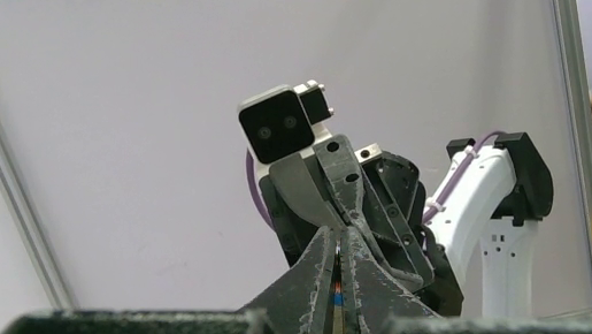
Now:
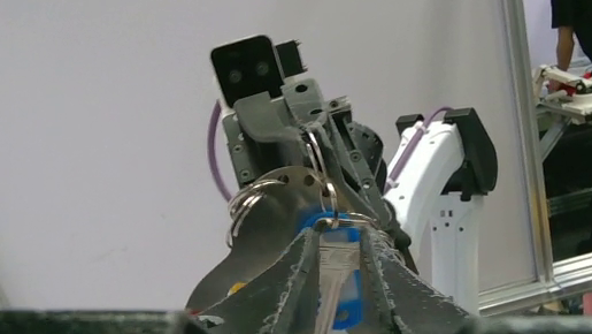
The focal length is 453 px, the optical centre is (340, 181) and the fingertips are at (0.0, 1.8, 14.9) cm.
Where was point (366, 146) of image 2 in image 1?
[400, 180]
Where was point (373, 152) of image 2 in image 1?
[408, 181]
